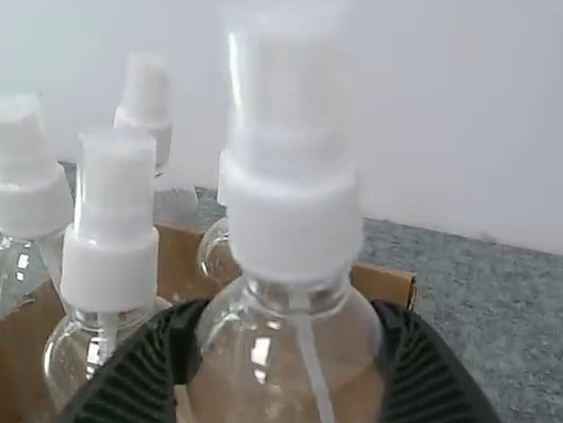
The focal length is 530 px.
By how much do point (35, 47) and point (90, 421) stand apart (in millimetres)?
469

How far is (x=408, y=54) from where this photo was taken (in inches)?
14.88

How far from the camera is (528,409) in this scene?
11.06 inches

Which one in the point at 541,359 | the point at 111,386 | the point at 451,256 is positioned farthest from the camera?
the point at 451,256

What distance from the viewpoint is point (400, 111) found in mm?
403

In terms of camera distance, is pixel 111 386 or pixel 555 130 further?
pixel 555 130

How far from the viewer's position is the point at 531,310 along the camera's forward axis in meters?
0.34

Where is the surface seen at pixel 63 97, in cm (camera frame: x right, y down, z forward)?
(-19.8, -10.4, 49.6)

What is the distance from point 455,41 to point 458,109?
0.162 feet

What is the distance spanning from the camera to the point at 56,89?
49.4cm

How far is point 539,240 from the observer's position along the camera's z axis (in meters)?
0.42

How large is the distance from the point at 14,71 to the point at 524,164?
451mm

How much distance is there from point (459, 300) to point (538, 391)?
0.260ft

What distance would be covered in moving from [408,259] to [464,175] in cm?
8.2

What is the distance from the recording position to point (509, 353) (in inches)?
12.38

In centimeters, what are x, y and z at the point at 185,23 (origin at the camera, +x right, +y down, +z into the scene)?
(-7.5, -14.8, 42.0)

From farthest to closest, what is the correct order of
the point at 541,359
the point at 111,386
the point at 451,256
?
the point at 451,256
the point at 541,359
the point at 111,386

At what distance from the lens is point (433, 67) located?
37.7 centimetres

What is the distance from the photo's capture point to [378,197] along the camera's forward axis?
0.45 m

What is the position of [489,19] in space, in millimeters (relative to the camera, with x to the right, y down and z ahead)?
(138, -128, 348)

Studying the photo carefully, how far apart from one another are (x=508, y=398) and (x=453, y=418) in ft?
0.77

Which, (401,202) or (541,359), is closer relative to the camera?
(541,359)

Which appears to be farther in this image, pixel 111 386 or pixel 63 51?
pixel 63 51
